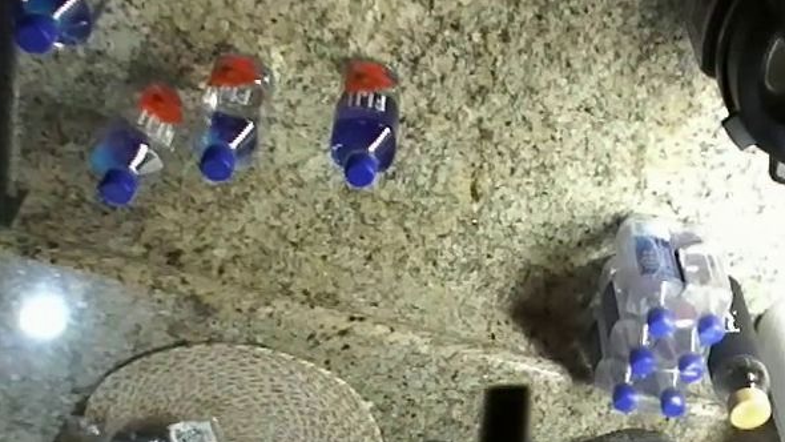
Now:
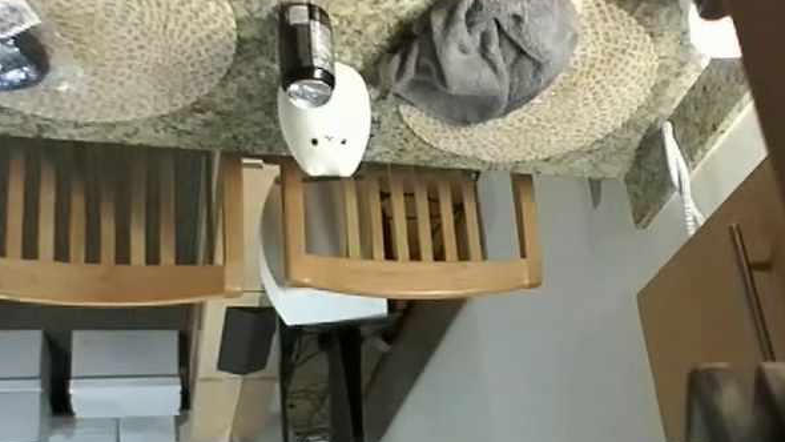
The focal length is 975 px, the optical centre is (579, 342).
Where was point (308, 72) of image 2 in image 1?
out of view
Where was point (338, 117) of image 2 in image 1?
out of view
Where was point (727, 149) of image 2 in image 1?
out of view
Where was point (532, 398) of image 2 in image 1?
out of view
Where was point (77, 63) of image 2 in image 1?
out of view
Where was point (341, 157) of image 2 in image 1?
out of view
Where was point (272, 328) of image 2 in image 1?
out of view
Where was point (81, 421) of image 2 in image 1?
out of view
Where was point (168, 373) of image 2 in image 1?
out of view
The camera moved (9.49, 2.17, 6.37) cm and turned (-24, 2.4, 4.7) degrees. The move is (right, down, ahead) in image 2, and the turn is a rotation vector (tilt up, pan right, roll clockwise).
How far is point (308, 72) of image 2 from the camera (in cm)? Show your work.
In image 1: out of view, so can't triangulate
Estimated depth ≈ 117.7 cm
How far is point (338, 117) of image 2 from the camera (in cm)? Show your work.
In image 1: out of view, so can't triangulate
Estimated depth ≈ 125.5 cm
